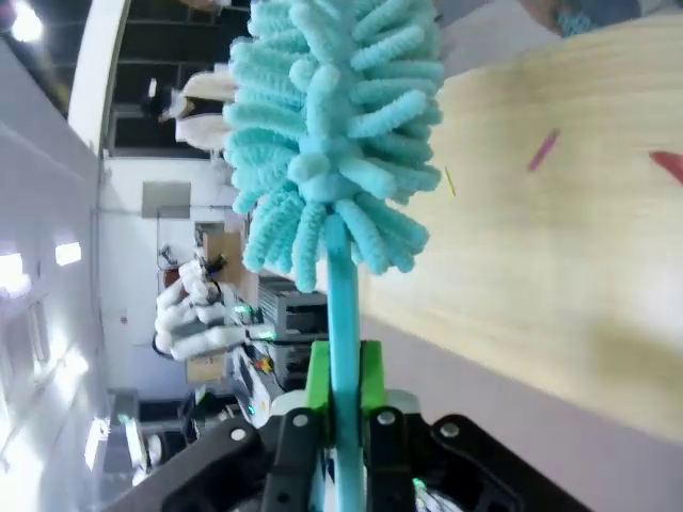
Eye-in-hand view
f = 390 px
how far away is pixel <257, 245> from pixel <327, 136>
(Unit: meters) 0.038m
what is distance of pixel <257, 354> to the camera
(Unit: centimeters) 254.1cm
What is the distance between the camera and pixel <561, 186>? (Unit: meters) 0.182m
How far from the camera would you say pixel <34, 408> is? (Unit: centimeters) 227.9cm
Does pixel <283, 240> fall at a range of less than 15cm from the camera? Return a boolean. true
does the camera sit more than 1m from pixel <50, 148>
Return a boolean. true
